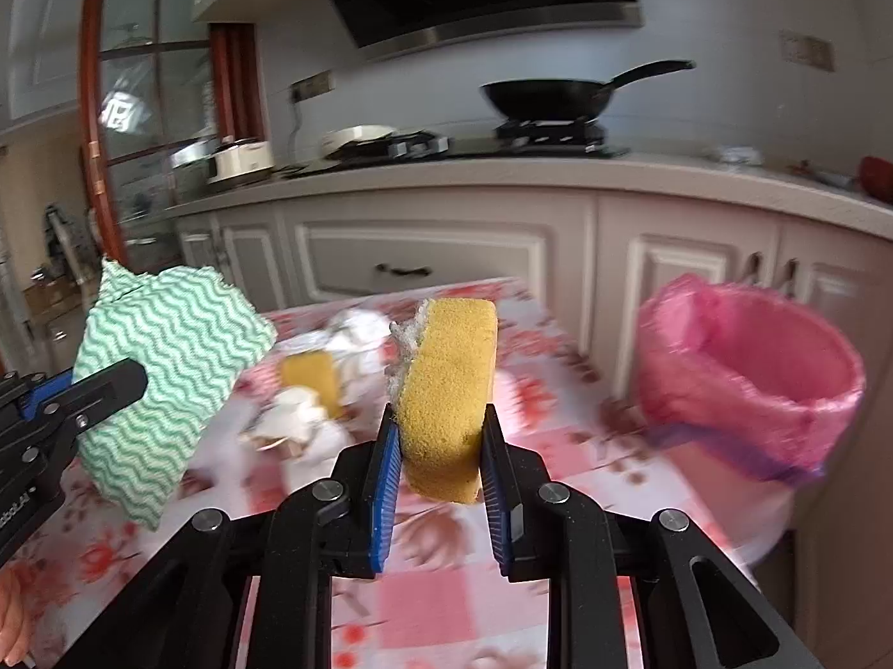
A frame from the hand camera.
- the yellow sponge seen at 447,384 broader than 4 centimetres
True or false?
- false
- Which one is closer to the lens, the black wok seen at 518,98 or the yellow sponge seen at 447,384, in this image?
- the yellow sponge
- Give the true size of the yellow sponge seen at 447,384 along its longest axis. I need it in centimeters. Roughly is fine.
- 7 centimetres
